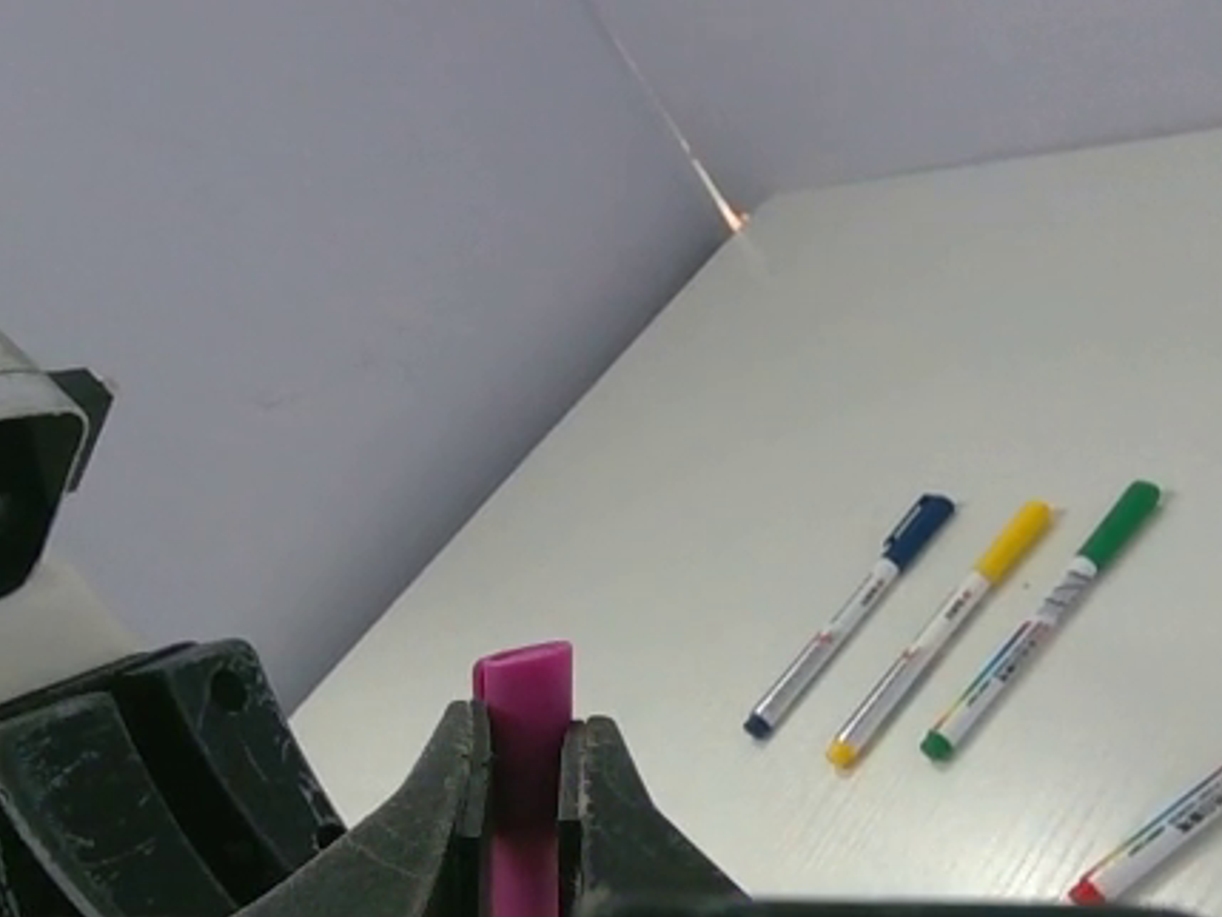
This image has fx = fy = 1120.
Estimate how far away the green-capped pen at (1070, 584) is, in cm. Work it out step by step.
Actual span ≈ 14.0 cm
Edges: (930, 757), (1152, 485)
Span in the image = √((1152 - 930)² + (757 - 485)²) = 351 px
Distance from the camera = focal length × actual span / span in the image = 1120 × 14.0 / 351 = 44.7 cm
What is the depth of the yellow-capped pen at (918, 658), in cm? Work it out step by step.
Actual span ≈ 14.1 cm
Edges: (833, 763), (1044, 505)
Span in the image = √((1044 - 833)² + (763 - 505)²) = 333 px
Distance from the camera = focal length × actual span / span in the image = 1120 × 14.1 / 333 = 47.4 cm
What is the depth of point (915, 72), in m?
0.686
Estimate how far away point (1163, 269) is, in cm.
53.3
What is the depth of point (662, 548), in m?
0.627
